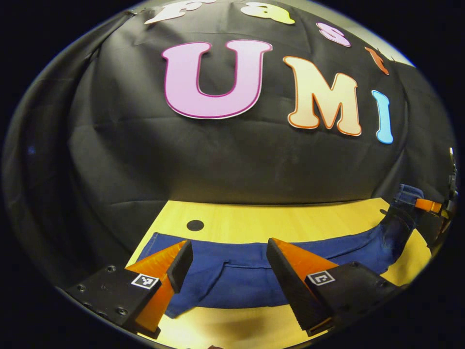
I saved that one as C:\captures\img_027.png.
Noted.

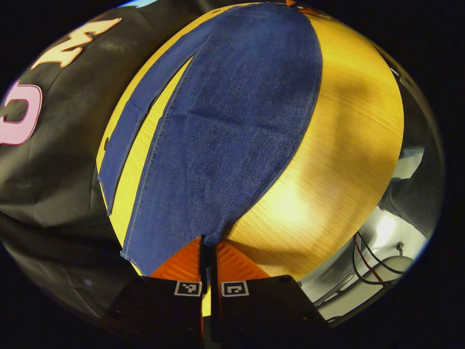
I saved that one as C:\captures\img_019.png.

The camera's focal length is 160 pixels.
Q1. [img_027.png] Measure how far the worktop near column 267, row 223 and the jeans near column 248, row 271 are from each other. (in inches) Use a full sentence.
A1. The distance of the worktop near column 267, row 223 from the jeans near column 248, row 271 is about 8.5 inches.

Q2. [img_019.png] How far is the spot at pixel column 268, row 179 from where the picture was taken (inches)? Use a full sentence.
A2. The spot at pixel column 268, row 179 lies at roughly 5.0 inches from the camera.

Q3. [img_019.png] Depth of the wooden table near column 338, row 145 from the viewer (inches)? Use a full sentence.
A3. From the look of it, the wooden table near column 338, row 145 is 4.0 inches from the camera.

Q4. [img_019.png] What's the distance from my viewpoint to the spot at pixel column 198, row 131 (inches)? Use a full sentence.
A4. The range from the camera to the spot at pixel column 198, row 131 is 6.9 inches.

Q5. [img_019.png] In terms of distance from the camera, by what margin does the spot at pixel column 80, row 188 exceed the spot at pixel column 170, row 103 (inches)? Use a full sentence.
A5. The depth gap between the spot at pixel column 170, row 103 and the farther spot at pixel column 80, row 188 is 10.3 inches.

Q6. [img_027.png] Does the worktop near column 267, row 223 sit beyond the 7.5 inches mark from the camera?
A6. yes

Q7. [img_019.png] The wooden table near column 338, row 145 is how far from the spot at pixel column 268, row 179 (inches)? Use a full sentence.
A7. distance from the spot at pixel column 268, row 179 to the wooden table near column 338, row 145 is roughly 2.7 inches

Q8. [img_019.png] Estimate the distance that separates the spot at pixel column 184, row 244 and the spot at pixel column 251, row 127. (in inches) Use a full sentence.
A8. Between the spot at pixel column 184, row 244 and the spot at pixel column 251, row 127, the distance is 6.4 inches.

